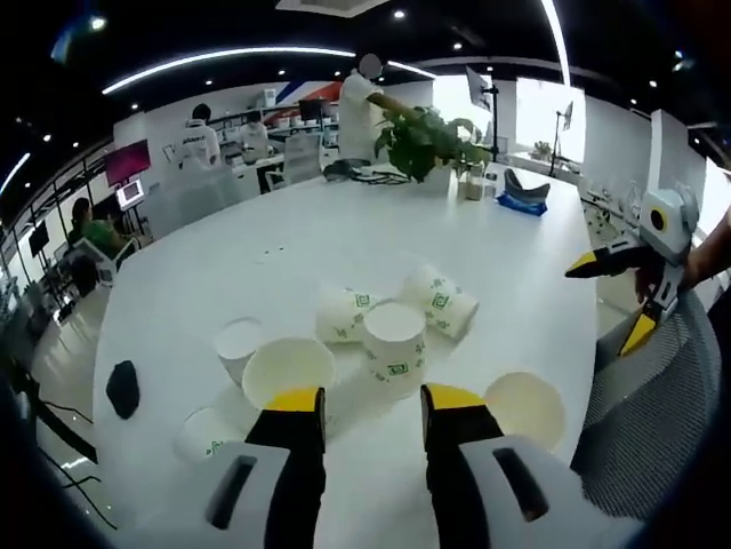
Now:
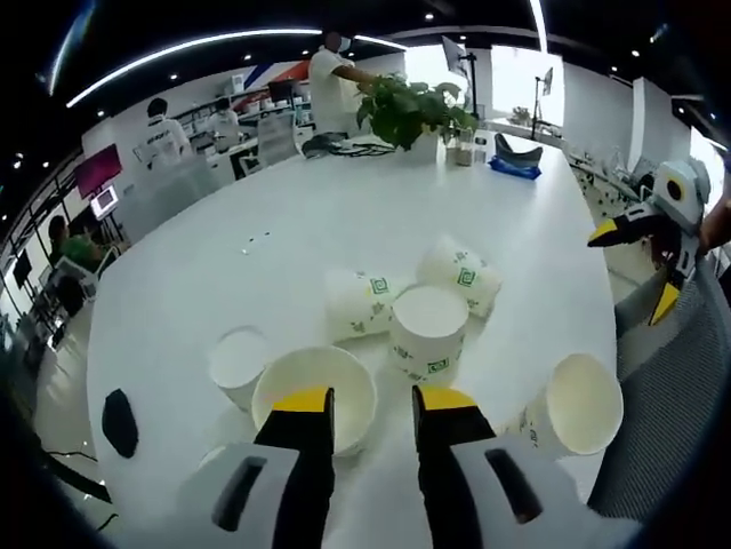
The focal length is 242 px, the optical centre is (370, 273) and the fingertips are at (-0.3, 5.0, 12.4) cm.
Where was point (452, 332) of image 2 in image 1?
[406, 339]
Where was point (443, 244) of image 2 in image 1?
[424, 270]
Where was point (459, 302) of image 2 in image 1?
[419, 317]
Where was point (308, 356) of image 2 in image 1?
[293, 344]
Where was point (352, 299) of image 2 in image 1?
[338, 308]
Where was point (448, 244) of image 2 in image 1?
[429, 271]
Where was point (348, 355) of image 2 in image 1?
[325, 348]
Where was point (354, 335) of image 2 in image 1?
[339, 340]
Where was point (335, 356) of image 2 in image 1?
[314, 347]
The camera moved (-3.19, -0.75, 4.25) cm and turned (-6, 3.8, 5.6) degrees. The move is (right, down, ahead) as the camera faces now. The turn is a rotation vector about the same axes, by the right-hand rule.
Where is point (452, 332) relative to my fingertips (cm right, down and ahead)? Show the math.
Match in image 1: (406, 339)
Lens distortion: small
Corrected for the turn = (406, 339) rotated by (6, -3.8, -5.6) degrees = (394, 309)
Disparity in x = 394 − 452 = -58 px
Pixels from centre = 394 − 370 = 24 px
Depth = (focal length × move right − pixels from centre × move ahead) / disparity = (242 × (-3.19) − 24 × 4.25) / (-58) = (-771.98 − 102) / (-58) = -873.98 / (-58) = 15.1 cm
Right of the camera ≈ 5.5 cm
Down from the camera ≈ 3.9 cm
From the fingertips = (right, down, depth) − fingertips = (5.5, 3.9, 15.1) − (-0.3, 5.0, 12.4) = (5.8, -1.1, 2.7) cm
Between the fingers? no
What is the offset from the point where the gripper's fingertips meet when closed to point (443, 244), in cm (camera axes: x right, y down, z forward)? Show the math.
Match in image 1: (424, 270)
Lens distortion: small
Corrected for the turn = (424, 270) rotated by (6, -3.8, -5.6) degrees = (406, 240)
Disparity in x = 406 − 443 = -37 px
Pixels from centre = 406 − 370 = 36 px
Depth = (focal length × move right − pixels from centre × move ahead) / disparity = (242 × (-3.19) − 36 × 4.25) / (-37) = (-771.98 − 153) / (-37) = -924.98 / (-37) = 25.0 cm
Right of the camera ≈ 7.9 cm
Down from the camera ≈ -3.1 cm
From the fingertips = (right, down, depth) − fingertips = (7.9, -3.1, 25.0) − (-0.3, 5.0, 12.4) = (8.2, -8.1, 12.6) cm
Between the fingers? no
